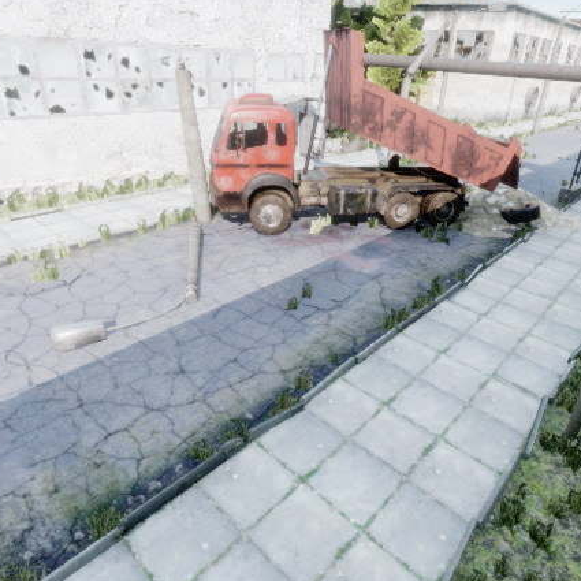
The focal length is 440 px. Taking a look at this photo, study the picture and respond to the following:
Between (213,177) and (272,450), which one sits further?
(213,177)

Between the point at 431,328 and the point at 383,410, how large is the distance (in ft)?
9.34

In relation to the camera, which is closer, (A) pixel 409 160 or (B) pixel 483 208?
(B) pixel 483 208

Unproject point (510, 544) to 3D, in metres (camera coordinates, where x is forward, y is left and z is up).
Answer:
(5.25, -2.68, -3.06)

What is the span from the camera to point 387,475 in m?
6.13

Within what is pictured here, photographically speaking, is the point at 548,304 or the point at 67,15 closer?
the point at 548,304

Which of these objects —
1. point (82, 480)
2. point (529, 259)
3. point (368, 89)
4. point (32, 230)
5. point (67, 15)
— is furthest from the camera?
point (67, 15)

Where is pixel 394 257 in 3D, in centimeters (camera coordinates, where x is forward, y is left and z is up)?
(1252, -308, 99)

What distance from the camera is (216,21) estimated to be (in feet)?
59.9

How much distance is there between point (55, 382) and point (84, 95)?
12.3 metres

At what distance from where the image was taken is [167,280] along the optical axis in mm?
11046

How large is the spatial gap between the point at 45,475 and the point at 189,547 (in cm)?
230

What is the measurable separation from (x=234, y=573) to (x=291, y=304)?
554 cm

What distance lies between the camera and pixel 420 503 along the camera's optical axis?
5746mm

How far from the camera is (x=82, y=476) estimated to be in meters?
6.20

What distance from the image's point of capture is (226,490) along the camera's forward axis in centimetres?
598

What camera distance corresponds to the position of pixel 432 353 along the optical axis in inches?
336

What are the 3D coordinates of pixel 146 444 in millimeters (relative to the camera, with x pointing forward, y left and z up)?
(6647, 2029, -2200)

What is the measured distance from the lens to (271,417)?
6.98 m

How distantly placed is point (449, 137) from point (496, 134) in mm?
26750

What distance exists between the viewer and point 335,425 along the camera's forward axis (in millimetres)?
6925

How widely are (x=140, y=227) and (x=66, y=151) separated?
546 cm

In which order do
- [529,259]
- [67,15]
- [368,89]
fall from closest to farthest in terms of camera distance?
[368,89] < [529,259] < [67,15]
